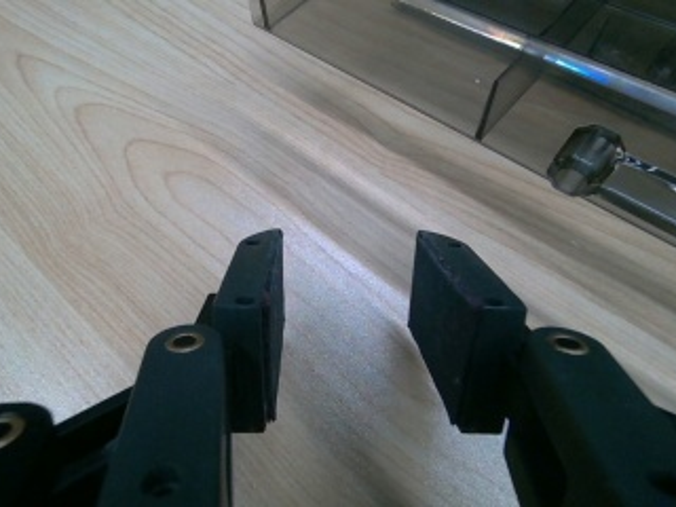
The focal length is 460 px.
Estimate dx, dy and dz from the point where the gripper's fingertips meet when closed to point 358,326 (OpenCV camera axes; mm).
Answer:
(3, 12, 3)

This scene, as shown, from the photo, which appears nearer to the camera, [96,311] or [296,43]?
[96,311]

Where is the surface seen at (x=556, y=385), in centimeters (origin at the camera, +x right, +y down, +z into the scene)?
(2.8, 1.7, 6.1)

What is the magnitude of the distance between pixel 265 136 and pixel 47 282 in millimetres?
79

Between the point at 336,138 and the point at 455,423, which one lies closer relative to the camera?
the point at 455,423

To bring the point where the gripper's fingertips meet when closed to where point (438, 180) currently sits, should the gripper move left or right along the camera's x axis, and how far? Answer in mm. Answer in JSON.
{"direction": "right", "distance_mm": 28}

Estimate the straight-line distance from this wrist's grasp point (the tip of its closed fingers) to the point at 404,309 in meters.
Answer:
0.018

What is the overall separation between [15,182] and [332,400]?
120mm

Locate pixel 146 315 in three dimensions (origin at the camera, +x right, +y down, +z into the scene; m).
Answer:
(-0.049, 0.016, 0.115)

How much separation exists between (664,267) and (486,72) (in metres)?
0.077

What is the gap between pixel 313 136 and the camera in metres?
0.153

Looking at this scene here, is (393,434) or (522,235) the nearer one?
(393,434)

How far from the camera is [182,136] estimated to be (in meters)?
0.151

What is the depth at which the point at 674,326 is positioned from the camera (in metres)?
0.119

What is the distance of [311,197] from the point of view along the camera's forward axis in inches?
5.44

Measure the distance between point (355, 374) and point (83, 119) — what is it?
12.9 cm

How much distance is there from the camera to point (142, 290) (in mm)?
119

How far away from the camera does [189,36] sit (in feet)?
0.603

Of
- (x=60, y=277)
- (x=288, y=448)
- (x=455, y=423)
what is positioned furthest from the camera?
(x=60, y=277)

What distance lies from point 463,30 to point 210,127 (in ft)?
0.298

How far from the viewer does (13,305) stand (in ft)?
0.378

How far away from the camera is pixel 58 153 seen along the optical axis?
14.6cm

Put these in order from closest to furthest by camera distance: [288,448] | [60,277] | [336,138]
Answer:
[288,448]
[60,277]
[336,138]

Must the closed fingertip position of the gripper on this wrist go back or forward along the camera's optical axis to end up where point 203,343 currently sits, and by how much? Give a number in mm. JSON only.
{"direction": "back", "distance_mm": 47}

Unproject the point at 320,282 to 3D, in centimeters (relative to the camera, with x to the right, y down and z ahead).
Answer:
(-0.5, 0.8, 12.2)

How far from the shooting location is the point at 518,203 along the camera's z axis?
0.457ft

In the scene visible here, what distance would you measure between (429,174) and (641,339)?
71 mm
